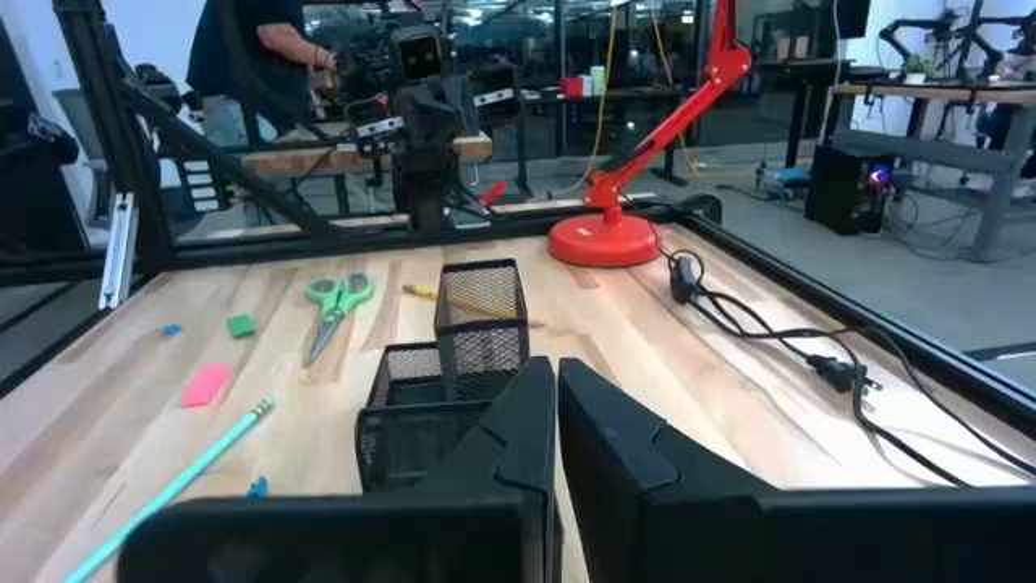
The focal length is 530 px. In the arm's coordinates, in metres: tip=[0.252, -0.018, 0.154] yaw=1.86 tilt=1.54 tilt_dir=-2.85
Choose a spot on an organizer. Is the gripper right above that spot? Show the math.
Organizer: at (452, 379)
Where the gripper would land: below the image
Gap right in the image ≈ -0.053 m
Gap up in the image ≈ 0.170 m
Image right, in the arm's axes = (cos(yaw), sin(yaw)) = (cos(1.86), sin(1.86)) = (-0.285, 0.958)
Image up, in the arm's axes = (-sin(yaw), cos(yaw)) = (-0.958, -0.285)
Move = gap right · image right + gap up · image up = -0.053 · (-0.285, 0.958) + 0.170 · (-0.958, -0.285) = (-0.148, -0.099) m
New position = tip + move = (0.252, -0.018) + (-0.148, -0.099) = (0.104, -0.117) m
Length of the move = √((-0.148)² + (-0.099)²) = 0.178 m
Lined up (within 0.02 m)? 0.178 ≥ 0.02, so no
